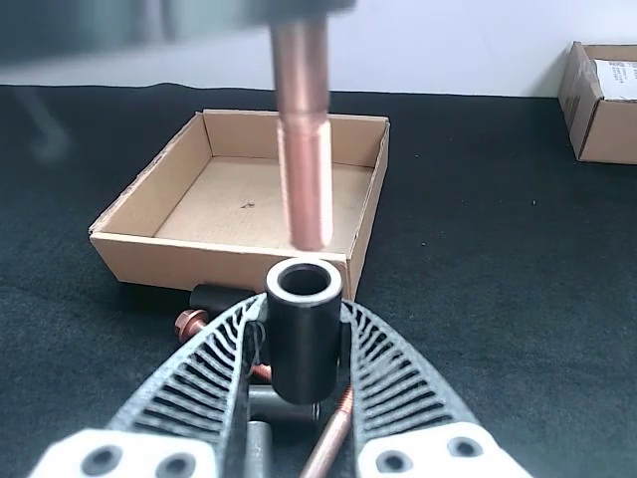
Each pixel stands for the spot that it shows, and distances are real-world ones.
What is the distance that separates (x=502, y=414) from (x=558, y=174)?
205 millimetres

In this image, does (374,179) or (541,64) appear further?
(541,64)

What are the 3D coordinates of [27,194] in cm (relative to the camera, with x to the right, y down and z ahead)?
(-25.6, -3.4, 40.6)

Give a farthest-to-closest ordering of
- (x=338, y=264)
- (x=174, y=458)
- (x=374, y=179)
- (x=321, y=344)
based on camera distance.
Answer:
(x=374, y=179) → (x=338, y=264) → (x=321, y=344) → (x=174, y=458)

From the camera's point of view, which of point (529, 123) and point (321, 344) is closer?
point (321, 344)

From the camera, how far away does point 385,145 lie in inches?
13.37

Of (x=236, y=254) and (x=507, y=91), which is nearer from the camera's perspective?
(x=236, y=254)

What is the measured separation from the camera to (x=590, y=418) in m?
0.207

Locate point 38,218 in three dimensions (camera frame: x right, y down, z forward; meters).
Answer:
(-0.229, -0.011, 0.378)

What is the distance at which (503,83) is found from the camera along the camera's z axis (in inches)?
16.78

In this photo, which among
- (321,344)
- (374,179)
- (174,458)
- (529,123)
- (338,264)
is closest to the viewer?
(174,458)

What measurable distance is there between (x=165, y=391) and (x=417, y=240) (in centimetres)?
23.7

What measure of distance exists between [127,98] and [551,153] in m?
0.456

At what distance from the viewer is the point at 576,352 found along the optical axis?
0.761 ft

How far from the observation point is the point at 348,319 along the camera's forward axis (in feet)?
0.388

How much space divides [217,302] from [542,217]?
22.2 centimetres

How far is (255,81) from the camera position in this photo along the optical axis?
49.5 cm

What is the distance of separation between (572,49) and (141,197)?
1.230ft

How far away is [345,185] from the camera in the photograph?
349 millimetres

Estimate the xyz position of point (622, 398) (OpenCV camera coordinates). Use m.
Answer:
(0.145, 0.078, 0.211)

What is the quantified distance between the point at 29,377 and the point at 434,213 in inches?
10.81

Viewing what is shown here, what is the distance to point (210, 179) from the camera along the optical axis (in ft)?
1.225

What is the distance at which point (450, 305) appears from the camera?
0.858ft
